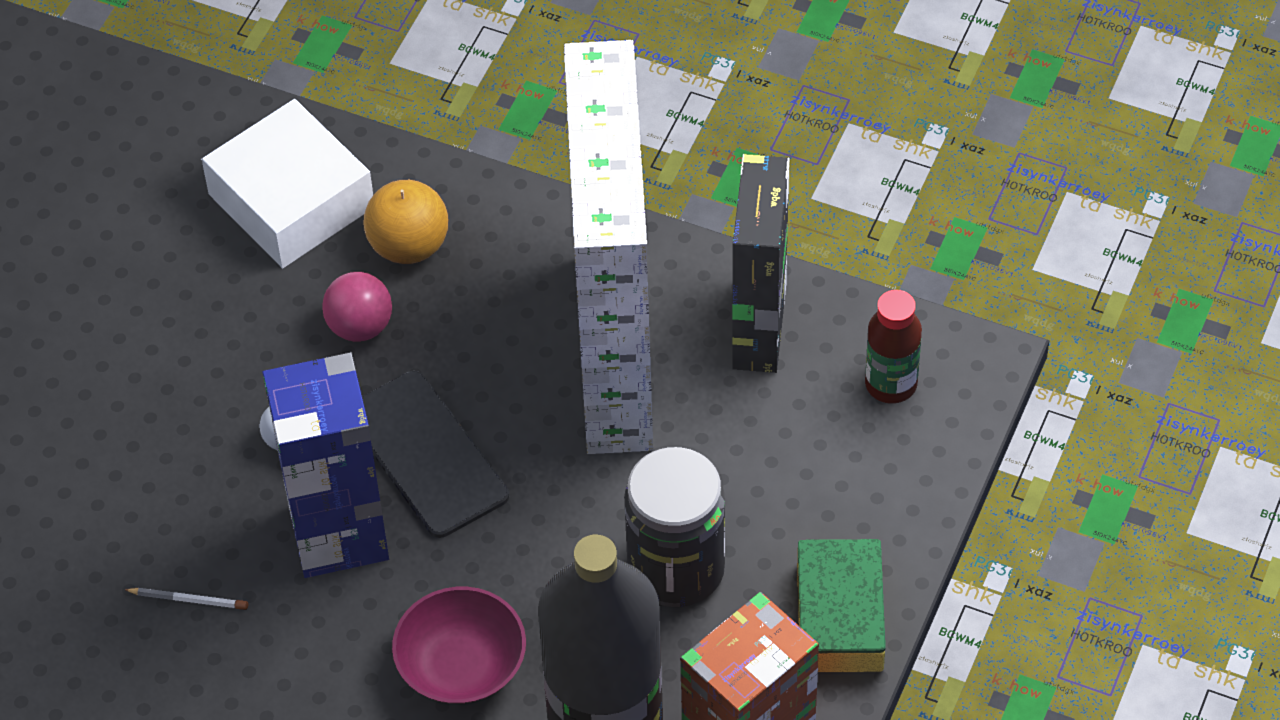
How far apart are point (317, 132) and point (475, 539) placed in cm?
41.3

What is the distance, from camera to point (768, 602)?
2.615 metres

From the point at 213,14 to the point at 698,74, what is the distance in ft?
1.906

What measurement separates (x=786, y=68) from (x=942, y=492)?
50.08 inches

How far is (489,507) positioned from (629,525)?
162mm

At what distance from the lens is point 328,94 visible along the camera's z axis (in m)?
3.998

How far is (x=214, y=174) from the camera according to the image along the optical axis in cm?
296.2

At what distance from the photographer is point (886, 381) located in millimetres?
2843

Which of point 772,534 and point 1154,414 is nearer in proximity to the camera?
point 772,534

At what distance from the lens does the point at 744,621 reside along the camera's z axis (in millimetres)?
2606

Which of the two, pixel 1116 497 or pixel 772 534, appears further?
pixel 1116 497

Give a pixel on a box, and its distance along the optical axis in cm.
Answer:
[609, 245], 261.0 cm

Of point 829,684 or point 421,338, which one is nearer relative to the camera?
point 829,684

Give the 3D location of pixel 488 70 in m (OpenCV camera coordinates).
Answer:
(-0.176, -0.337, 4.013)

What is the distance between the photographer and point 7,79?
3087mm

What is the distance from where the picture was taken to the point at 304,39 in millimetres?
4046

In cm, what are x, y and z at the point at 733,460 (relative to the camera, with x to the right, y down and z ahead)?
(7.7, 8.3, 283.9)

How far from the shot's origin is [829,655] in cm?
270.0
